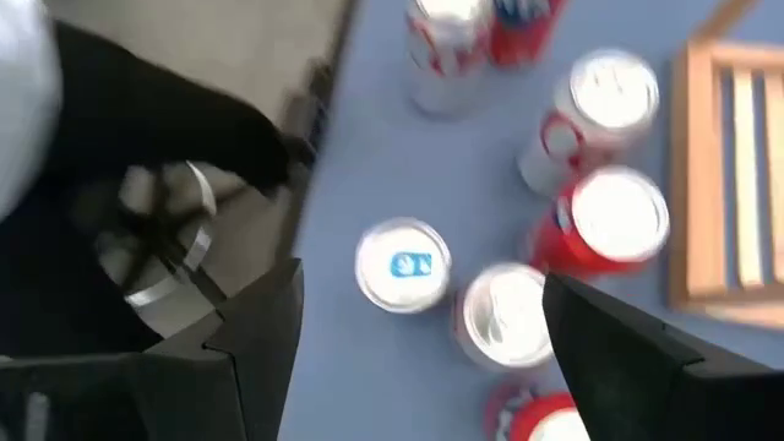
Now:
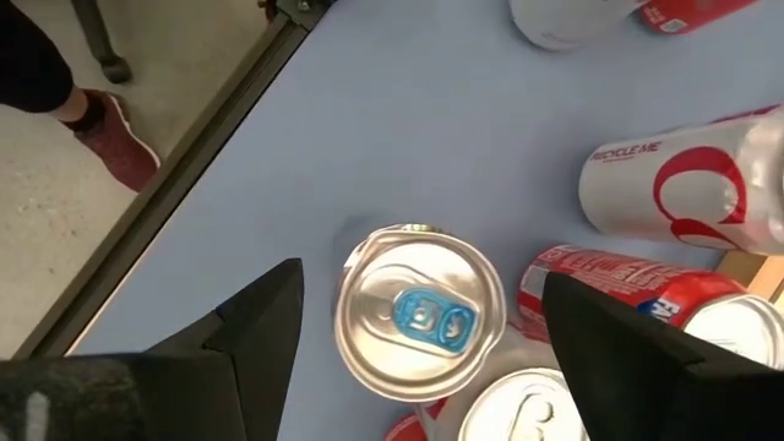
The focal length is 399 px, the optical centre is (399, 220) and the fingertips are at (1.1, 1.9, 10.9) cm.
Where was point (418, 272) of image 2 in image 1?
[397, 246]
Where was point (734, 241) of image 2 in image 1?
[596, 154]
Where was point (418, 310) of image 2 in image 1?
[405, 262]
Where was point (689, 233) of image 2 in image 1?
[579, 165]
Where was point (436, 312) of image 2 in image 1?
[412, 261]
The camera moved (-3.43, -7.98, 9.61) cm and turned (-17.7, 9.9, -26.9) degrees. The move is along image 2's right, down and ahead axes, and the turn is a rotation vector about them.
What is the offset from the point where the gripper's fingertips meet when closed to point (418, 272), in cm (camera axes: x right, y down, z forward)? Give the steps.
Same point in image 1: (397, 246)
Lens distortion: small
Corrected for the turn = (397, 246) rotated by (17.7, -9.9, 26.9) degrees = (346, 104)
Disparity in y = 104 - 272 = -168 px
Pixels from centre = 104 - 220 = -116 px
Depth = (focal length · move down - pixels from centre · move ahead) / disparity = (399 · (-7.98) - (-116) · 9.61) / (-168) = (-3184.02 - (-1114.76)) / (-168) = -2069.26 / (-168) = 12.3 cm
Right of the camera = (x - centre x) · depth / focal length = (418 - 399) · 12.3 / 399 = 0.6 cm
Down from the camera = (y - centre y) · depth / focal length = (272 - 220) · 12.3 / 399 = 1.6 cm
Offset = (right, down, depth) - fingertips = (0.6, 1.6, 12.3) - (1.1, 1.9, 10.9) = (-0.5, -0.3, 1.4) cm
If I closed now, would that point be between the fingertips? maybe
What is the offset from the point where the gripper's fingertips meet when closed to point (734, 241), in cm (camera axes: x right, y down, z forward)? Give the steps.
Same point in image 1: (596, 154)
Lens distortion: small
Corrected for the turn = (596, 154) rotated by (17.7, -9.9, 26.9) degrees = (564, 116)
Disparity in x = 564 - 734 = -170 px
Pixels from centre = 564 - 399 = 165 px
Depth = (focal length · move right - pixels from centre · move ahead) / disparity = (399 · (-3.43) - 165 · 9.61) / (-170) = (-1368.57 - 1585.65) / (-170) = -2954.22 / (-170) = 17.4 cm
Right of the camera ≈ 14.8 cm
Down from the camera ≈ 1.0 cm
Offset = (right, down, depth) - fingertips = (14.8, 1.0, 17.4) - (1.1, 1.9, 10.9) = (13.7, -0.9, 6.5) cm
If I closed now, would that point be between the fingertips? no
